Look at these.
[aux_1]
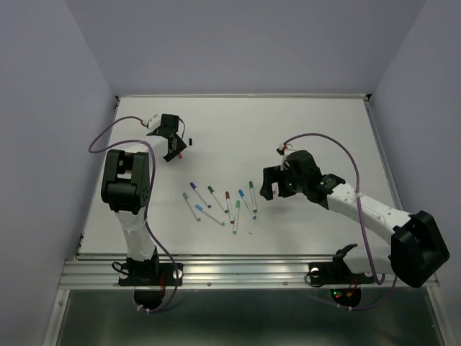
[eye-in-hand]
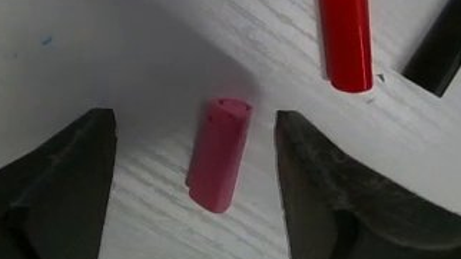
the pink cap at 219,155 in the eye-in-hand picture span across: 1.4 centimeters.
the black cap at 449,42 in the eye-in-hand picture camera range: 16.0 centimeters.
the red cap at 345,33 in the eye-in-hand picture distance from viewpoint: 15.2 centimeters.
